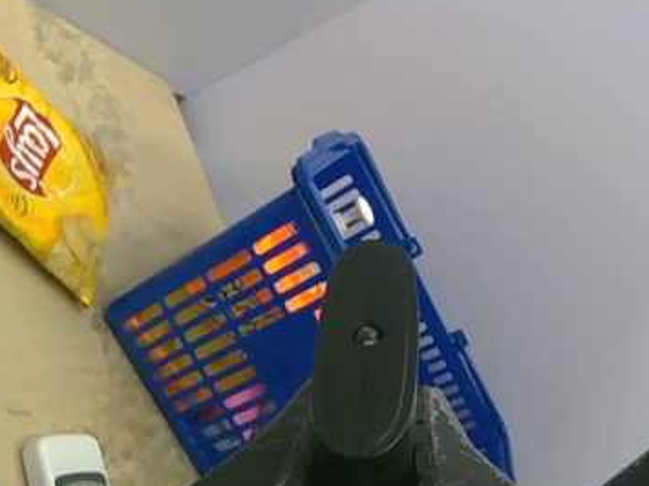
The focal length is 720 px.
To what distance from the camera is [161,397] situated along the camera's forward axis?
1.925 ft

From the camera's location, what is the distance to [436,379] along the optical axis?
2.580 feet

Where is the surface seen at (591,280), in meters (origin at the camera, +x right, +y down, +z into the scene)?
(0.306, 0.043, 0.787)

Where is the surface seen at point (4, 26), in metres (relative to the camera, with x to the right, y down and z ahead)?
(-0.269, -0.183, 0.649)

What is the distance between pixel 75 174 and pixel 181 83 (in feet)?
1.25

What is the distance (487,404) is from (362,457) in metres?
0.73

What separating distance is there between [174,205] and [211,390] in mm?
275

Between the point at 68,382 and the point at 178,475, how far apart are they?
123 millimetres

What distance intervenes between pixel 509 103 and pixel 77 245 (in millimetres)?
526

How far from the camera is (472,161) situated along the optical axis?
2.791ft

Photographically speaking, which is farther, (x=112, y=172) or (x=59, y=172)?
(x=112, y=172)

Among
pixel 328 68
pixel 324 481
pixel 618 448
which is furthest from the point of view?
pixel 328 68

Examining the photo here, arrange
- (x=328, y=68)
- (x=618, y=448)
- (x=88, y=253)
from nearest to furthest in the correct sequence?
(x=88, y=253) → (x=618, y=448) → (x=328, y=68)

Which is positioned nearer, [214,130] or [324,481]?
[324,481]

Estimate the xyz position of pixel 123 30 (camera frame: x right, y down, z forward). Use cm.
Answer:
(-21.4, -22.8, 81.0)

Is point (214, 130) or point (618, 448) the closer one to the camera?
point (618, 448)

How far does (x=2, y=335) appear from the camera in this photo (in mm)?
477

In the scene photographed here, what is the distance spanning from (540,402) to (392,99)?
1.347 ft

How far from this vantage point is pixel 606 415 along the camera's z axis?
2.504ft

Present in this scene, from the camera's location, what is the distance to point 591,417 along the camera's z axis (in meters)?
0.77

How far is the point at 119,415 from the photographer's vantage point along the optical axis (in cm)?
54.2

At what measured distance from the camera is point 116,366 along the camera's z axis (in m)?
0.57

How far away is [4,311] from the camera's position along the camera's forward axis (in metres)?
0.49
